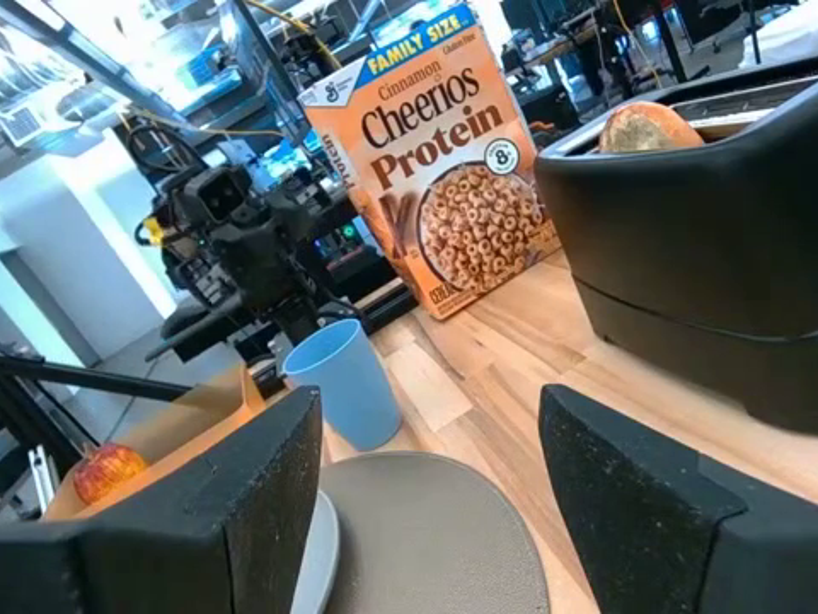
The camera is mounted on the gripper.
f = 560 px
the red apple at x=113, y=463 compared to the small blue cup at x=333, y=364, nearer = the small blue cup
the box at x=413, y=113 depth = 58.4 centimeters
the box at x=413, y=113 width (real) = 21.5 centimeters
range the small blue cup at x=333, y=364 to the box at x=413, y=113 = 28.8 centimeters
